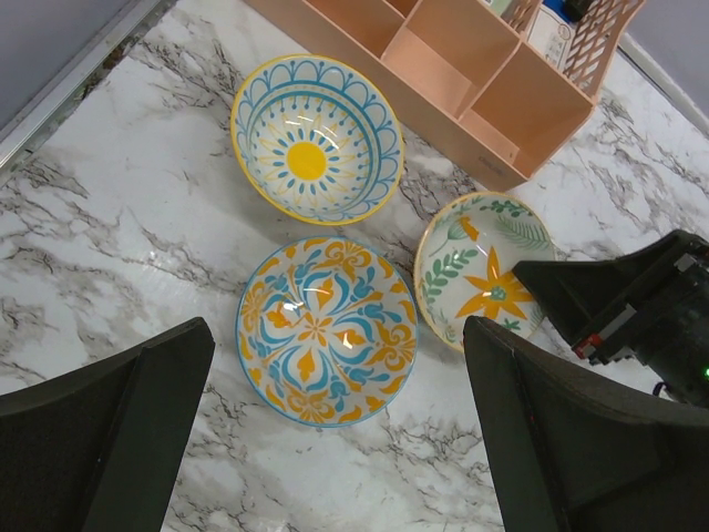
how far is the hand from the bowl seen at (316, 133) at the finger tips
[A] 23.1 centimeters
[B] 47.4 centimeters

[A] 23.1 centimeters

